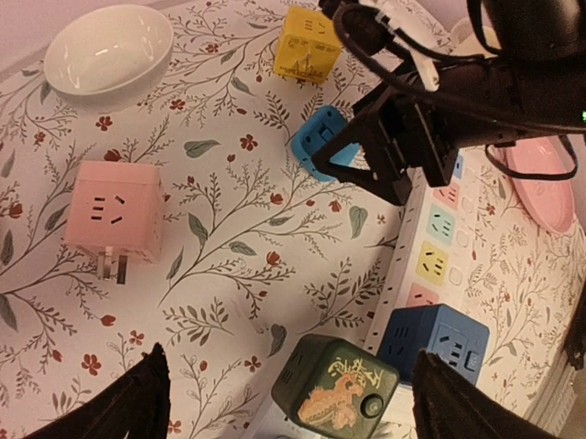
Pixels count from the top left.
Supposing the image were spun a quarter turn twice, would the dark green cube at pixel (334, 389) lie to the left or right of the pink cube at pixel (114, 219)?
(A) left
(B) right

(A)

After turning the image 90 degrees counterclockwise, is the dark green cube at pixel (334, 389) below or above the pink cube at pixel (114, 219)?
(A) below
(B) above

(B)

